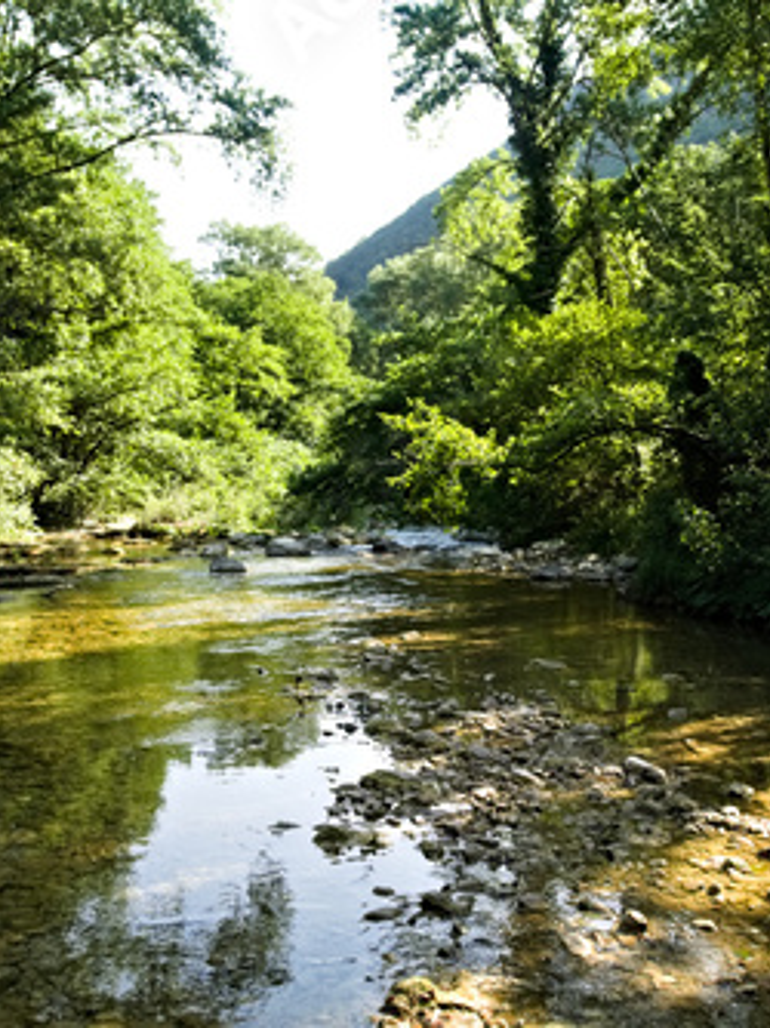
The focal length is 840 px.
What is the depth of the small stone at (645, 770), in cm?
607.4
